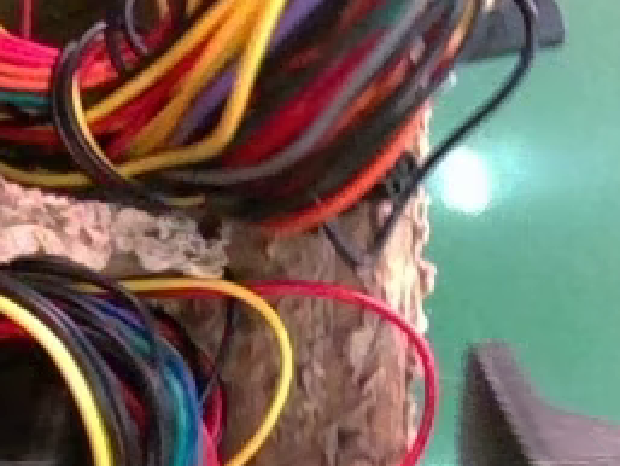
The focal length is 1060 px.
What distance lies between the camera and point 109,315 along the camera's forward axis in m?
0.152

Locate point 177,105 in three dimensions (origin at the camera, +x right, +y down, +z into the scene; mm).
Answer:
(-19, -17, 147)

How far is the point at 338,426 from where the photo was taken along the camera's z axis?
0.167 m

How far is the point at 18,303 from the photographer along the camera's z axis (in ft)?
0.472

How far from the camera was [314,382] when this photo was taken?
6.65 inches

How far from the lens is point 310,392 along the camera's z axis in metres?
0.169

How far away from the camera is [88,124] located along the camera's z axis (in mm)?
157

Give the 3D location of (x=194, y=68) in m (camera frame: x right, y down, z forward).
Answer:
(-0.016, -0.022, 0.145)

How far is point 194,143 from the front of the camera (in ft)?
0.477

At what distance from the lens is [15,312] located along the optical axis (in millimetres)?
143

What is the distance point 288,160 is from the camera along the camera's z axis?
13.8 cm

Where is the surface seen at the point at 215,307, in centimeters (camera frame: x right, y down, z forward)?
(-1.6, 1.2, 17.1)
